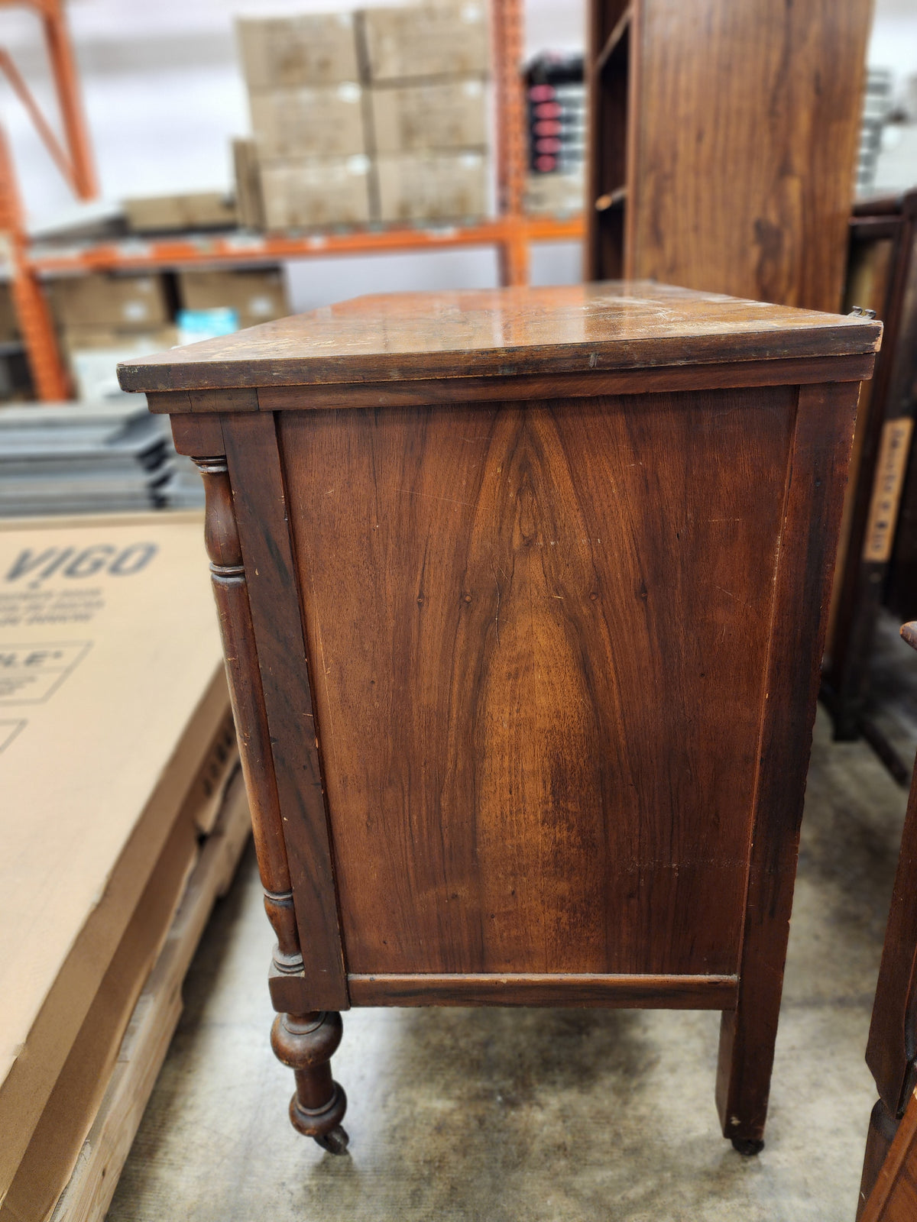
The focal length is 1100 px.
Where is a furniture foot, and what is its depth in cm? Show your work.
Pixel: (313, 1074)
Edges: (301, 1014), (329, 1152)
Size in the image = √((329 - 301)² + (1152 - 1014)²) = 141 px
Real size ≈ 14.2 cm
Distance from the camera = focal length · real size / size in the image = 1100 · 14.2 / 141 = 110.8 cm
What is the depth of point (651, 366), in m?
0.892
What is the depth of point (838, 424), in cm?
90.8
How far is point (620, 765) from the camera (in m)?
1.010
